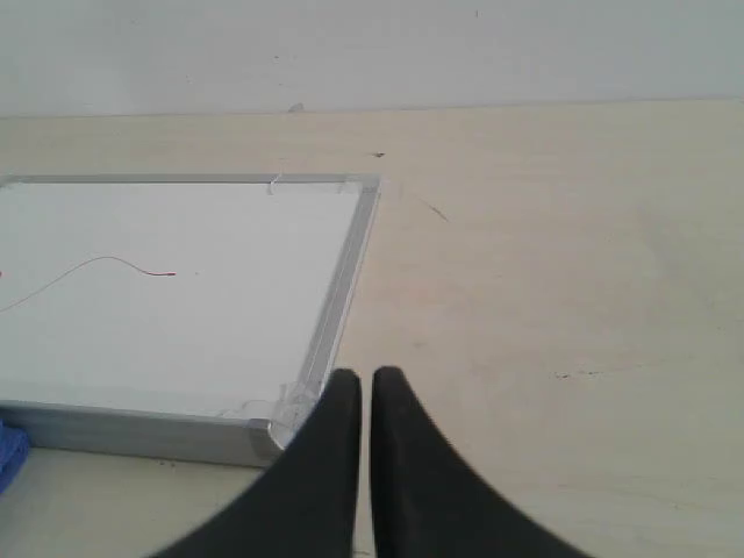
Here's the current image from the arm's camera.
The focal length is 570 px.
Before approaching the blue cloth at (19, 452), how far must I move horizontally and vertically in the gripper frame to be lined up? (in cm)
It's 19.1 centimeters left and 14.2 centimeters down.
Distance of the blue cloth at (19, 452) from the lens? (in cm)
It's roughly 31.8 centimeters from the lens.
